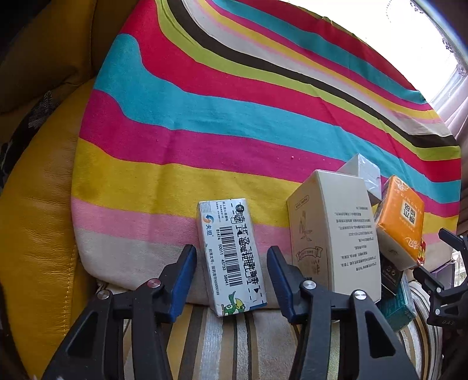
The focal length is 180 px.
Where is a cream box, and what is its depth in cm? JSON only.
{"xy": [336, 234], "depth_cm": 8.9}
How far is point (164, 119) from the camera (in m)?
0.157
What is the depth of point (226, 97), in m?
0.188
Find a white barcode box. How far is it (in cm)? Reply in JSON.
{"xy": [232, 257], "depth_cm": 10.1}
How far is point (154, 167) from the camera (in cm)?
14.1
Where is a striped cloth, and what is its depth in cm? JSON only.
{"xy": [234, 117], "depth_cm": 17.7}
